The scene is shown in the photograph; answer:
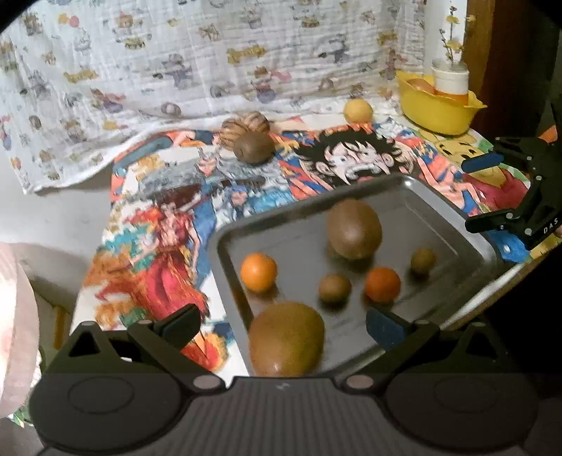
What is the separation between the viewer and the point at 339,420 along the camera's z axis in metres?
0.04

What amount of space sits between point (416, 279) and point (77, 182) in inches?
26.39

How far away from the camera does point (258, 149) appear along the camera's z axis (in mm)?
362

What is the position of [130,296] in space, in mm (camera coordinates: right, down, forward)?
(-148, 52, 217)

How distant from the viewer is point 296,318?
172mm

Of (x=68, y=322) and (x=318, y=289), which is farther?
(x=68, y=322)

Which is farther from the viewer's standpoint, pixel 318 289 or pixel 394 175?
pixel 394 175

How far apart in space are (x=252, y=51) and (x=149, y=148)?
254 millimetres

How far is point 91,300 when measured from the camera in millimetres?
190

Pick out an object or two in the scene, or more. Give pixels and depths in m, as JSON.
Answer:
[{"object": "yellow fruit", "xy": [358, 110], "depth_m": 0.440}, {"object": "yellow bowl", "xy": [435, 108], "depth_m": 0.400}, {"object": "white cup", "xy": [451, 79], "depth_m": 0.351}, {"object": "metal tray", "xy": [407, 217], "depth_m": 0.300}]

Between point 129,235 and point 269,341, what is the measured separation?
22.5 centimetres

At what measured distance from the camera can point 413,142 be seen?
0.39 m

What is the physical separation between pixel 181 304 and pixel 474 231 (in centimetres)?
29.3

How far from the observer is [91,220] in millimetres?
534

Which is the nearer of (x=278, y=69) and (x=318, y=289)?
(x=318, y=289)

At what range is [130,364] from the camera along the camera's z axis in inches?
2.37

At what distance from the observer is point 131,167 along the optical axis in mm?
376

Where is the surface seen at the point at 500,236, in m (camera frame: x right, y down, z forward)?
(0.278, -0.008, 0.248)
